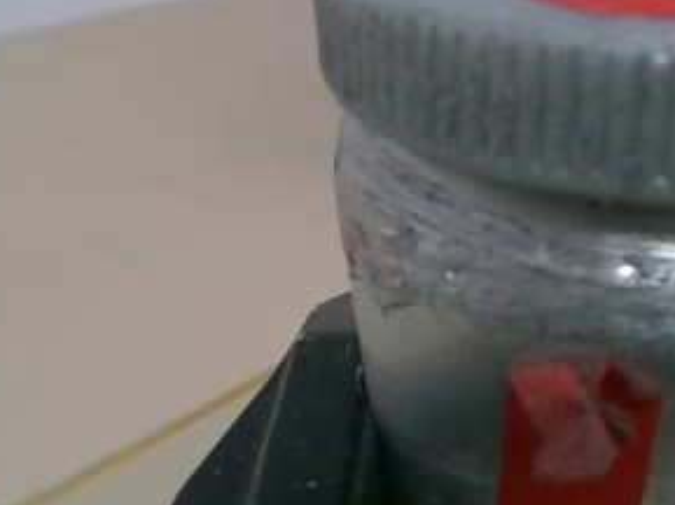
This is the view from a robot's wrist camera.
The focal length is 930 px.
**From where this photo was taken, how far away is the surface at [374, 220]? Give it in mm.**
Depth: 61 mm.

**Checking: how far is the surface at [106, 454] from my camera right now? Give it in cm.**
About 25.5 cm.

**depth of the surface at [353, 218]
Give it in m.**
Looks like 0.064 m.

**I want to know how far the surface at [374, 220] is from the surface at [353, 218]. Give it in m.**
It comes to 0.003 m.

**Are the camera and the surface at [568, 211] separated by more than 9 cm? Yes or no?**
no

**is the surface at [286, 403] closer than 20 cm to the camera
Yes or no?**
yes

